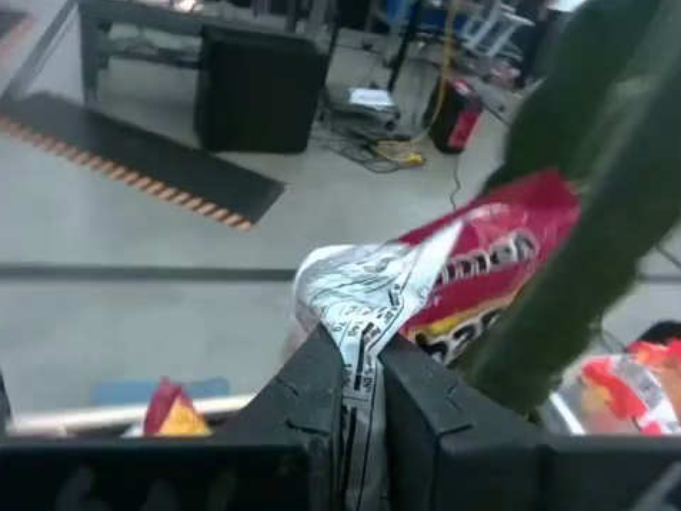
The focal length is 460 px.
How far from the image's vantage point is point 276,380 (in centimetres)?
7.4

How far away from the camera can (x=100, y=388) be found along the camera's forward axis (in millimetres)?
1222

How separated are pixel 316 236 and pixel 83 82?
65.44 inches

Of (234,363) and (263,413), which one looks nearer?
(263,413)

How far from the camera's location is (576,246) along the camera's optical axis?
17.4cm

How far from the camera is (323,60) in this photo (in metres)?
2.307

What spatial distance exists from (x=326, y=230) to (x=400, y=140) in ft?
4.359

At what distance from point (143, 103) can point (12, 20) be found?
1.511 m

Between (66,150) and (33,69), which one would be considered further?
(33,69)

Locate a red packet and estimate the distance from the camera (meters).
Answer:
(477, 277), 0.121 meters

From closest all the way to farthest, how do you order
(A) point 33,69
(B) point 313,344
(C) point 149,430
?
1. (B) point 313,344
2. (C) point 149,430
3. (A) point 33,69

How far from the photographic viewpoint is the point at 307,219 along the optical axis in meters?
2.161

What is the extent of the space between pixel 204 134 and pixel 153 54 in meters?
0.738

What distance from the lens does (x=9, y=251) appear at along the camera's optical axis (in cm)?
150.9

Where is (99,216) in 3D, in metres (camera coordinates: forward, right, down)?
(1.784, -0.965, -0.157)

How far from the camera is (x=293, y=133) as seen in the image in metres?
2.514

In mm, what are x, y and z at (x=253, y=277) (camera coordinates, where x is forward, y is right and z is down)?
(1750, -335, 85)

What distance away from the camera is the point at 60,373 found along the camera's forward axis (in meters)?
1.225
